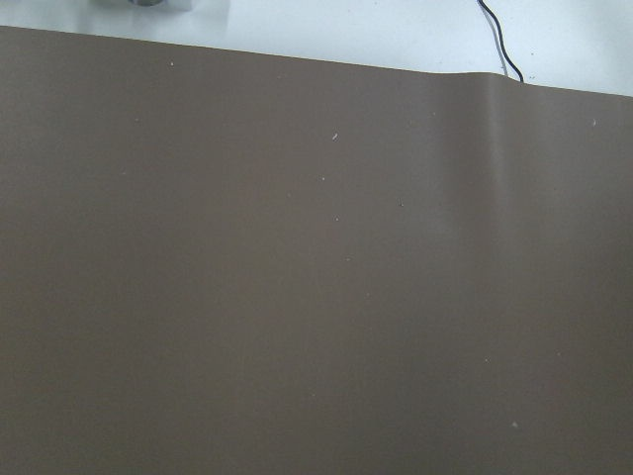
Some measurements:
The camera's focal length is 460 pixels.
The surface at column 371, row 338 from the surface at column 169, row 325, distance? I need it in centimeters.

16.8 cm

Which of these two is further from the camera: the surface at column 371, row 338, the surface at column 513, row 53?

the surface at column 513, row 53

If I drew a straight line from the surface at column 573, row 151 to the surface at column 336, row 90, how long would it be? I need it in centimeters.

24.6 cm

